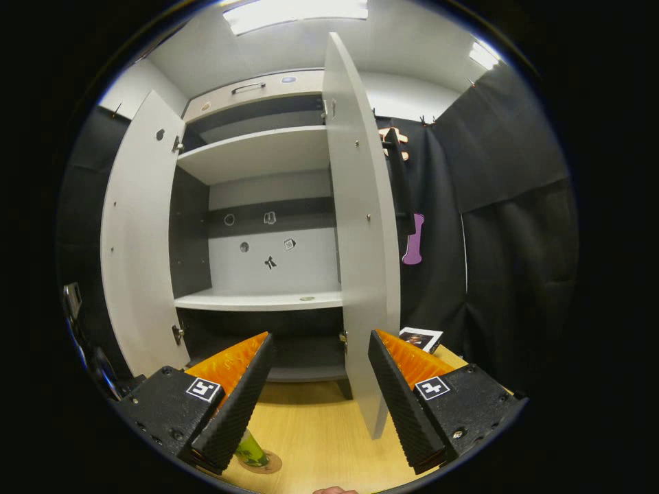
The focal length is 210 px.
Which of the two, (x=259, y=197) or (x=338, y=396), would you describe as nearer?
(x=338, y=396)

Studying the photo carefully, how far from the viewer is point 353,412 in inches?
12.87

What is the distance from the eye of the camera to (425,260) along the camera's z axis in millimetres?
921

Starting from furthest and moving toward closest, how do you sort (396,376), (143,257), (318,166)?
1. (318,166)
2. (143,257)
3. (396,376)

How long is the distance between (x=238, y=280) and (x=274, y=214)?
1.020 ft

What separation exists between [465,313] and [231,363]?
4.079ft

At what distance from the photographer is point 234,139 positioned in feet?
1.368

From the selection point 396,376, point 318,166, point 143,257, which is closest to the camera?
point 396,376

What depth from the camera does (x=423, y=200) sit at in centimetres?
92.0

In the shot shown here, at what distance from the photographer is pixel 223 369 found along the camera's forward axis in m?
0.083

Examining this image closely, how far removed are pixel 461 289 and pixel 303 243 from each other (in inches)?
34.78

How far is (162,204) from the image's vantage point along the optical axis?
0.412 meters

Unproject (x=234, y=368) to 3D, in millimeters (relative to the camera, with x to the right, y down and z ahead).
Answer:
(-53, 76, 88)

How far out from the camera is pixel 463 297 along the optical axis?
0.931 metres

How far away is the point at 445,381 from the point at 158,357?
575 mm

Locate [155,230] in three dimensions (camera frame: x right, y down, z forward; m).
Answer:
(-0.448, -0.062, 0.387)

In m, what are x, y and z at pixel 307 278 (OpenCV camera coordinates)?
(-0.078, 0.123, 0.721)

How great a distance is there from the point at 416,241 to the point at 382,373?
90.3 centimetres

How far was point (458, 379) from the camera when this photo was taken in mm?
62

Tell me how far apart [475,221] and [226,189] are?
1167 mm

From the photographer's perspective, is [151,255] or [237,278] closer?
[151,255]

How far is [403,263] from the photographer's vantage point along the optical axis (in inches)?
36.07

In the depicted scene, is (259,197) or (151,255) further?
(259,197)
